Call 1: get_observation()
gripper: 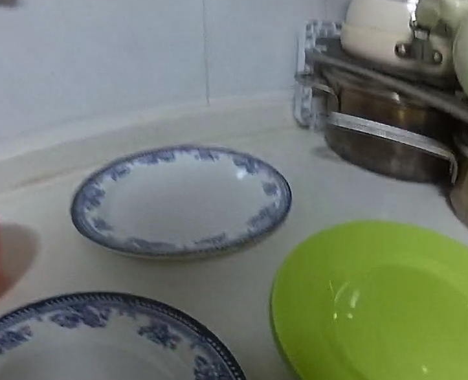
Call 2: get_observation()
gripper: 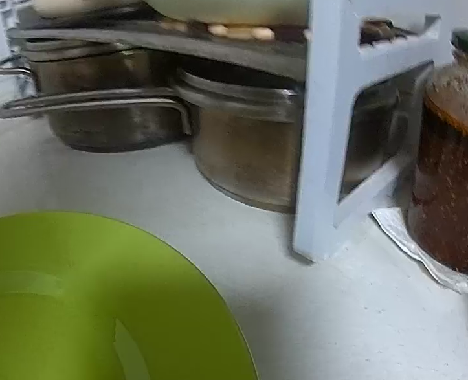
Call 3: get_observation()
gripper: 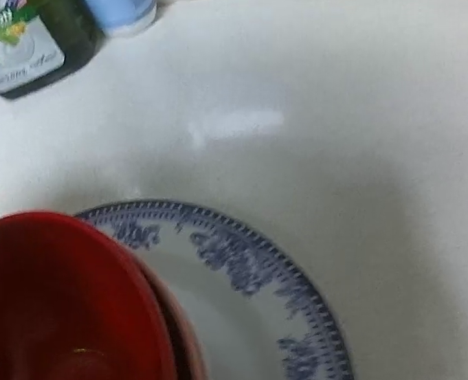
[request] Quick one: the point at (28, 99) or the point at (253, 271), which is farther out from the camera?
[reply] That's the point at (28, 99).
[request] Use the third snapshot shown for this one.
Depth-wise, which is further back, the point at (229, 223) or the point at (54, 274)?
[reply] Probably the point at (229, 223).
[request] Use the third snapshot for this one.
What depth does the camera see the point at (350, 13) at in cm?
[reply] 32.1 centimetres from the camera.
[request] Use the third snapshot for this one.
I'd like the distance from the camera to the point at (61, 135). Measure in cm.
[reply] It's roughly 29.1 centimetres from the lens.
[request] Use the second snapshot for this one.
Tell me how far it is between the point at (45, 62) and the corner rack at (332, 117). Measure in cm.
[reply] Somewhere around 26.9 centimetres.
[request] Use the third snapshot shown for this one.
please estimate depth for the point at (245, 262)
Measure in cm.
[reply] It's roughly 17.9 centimetres from the lens.
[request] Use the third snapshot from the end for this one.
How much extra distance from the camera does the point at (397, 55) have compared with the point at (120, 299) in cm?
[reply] 14.7 centimetres farther.
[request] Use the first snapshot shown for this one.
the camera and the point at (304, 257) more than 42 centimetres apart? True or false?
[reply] False.
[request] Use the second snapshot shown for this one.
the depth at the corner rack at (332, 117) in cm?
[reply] I'd estimate 16.8 centimetres.
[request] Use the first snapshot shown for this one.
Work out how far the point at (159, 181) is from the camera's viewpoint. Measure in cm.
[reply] It's about 43.7 centimetres away.
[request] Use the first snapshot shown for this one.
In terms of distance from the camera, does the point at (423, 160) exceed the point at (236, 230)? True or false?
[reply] True.
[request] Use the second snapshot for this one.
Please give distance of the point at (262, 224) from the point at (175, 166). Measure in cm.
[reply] The distance is about 10.2 centimetres.
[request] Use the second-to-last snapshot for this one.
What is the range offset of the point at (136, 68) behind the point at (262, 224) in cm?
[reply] I'd say 4.2 centimetres.
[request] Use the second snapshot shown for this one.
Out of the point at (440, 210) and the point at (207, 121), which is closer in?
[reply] The point at (440, 210), I think.
